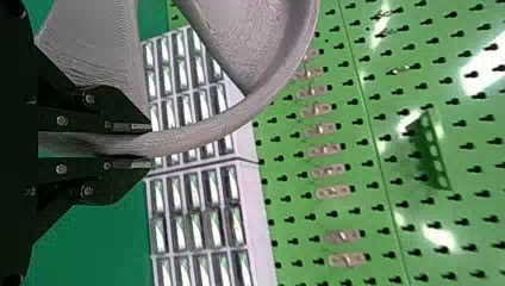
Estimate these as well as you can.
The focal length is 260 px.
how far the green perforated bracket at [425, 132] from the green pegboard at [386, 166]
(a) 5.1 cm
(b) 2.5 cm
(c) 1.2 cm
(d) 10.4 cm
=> (d)
